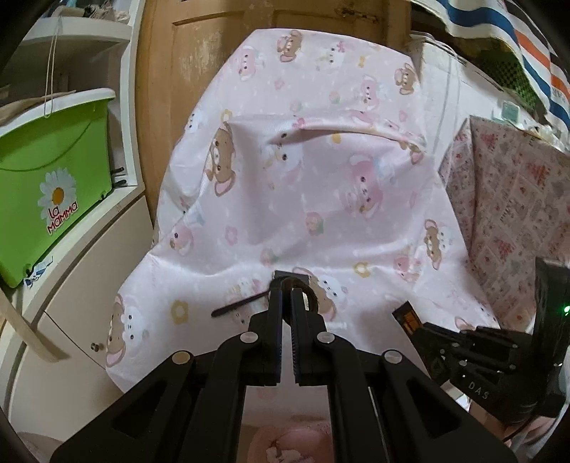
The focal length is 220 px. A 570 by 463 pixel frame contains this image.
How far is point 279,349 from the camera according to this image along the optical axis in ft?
0.25

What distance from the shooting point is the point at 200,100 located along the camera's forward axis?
12.87 inches

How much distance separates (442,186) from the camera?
0.31 metres

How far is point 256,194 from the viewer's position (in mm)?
265

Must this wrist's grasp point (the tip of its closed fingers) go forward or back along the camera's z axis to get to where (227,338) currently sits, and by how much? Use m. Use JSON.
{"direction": "forward", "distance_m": 0.089}

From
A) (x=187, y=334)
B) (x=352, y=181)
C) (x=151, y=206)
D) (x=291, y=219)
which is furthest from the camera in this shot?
(x=151, y=206)

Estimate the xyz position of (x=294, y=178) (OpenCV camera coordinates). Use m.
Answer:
(0.013, -0.071, 0.259)

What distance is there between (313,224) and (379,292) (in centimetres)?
14.0

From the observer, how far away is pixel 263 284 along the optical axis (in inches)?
11.52

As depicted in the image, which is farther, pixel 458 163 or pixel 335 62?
pixel 458 163

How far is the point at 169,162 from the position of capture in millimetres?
324

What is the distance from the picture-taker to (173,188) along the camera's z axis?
0.33 m

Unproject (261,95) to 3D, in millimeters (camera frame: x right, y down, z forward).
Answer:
(-44, -283, 371)

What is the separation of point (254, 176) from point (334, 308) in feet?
0.63

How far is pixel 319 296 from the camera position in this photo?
28.3 centimetres

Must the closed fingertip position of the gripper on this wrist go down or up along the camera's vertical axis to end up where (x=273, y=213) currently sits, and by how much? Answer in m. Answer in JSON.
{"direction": "up", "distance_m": 0.066}

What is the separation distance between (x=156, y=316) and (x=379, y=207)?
31.8cm

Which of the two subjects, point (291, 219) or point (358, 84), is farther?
point (358, 84)

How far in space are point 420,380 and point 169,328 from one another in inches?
9.87

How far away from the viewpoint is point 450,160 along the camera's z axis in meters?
0.41

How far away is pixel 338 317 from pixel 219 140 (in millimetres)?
261

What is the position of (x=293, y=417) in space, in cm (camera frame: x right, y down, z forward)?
(0.9, 17.3, 15.7)

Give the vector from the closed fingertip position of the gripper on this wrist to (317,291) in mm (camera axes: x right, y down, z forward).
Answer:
(46, 38, 158)

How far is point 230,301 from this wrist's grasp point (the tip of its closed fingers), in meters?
0.15

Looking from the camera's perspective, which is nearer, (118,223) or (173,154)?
(173,154)

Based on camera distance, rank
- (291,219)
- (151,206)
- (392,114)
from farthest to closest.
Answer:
1. (151,206)
2. (392,114)
3. (291,219)

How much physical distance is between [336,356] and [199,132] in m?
0.38
